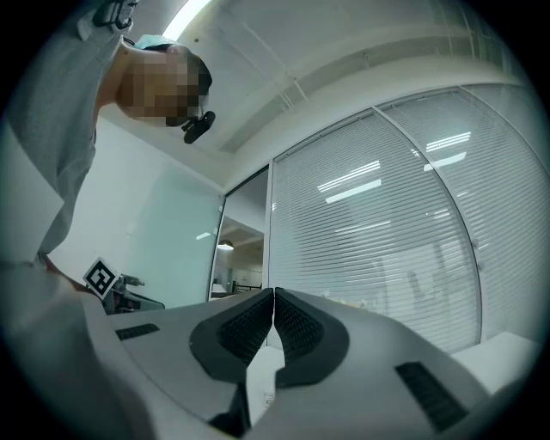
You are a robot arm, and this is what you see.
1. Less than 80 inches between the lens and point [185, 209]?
yes
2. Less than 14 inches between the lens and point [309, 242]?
no
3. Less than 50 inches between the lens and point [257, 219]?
no
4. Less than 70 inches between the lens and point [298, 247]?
yes
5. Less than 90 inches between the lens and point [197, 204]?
yes
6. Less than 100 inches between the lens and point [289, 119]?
yes
